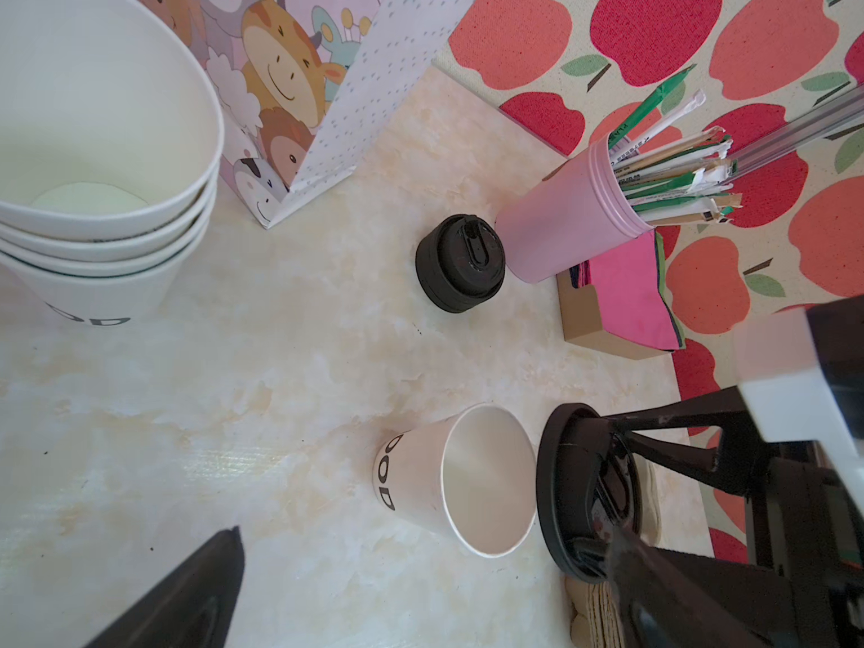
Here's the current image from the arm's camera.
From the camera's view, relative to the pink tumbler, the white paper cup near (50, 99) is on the left.
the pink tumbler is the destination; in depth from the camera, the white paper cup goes farther
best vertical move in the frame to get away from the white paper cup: down
